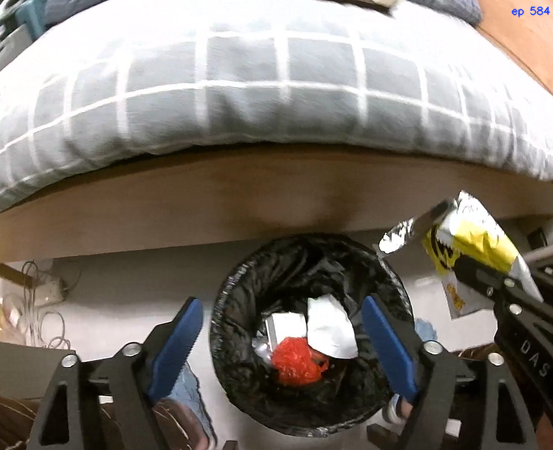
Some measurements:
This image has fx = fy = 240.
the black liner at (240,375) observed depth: 28.0 cm
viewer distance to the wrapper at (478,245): 11.2 cm
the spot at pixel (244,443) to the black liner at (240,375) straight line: 32.2 cm
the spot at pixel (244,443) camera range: 39.1 cm
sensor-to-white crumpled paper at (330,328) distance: 41.2 cm
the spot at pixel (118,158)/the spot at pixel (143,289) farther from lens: The spot at pixel (143,289)
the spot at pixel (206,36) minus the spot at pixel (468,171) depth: -11.3 cm
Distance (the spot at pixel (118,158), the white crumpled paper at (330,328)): 41.6 cm
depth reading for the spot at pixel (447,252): 14.0 cm
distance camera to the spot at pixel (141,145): 12.7 cm
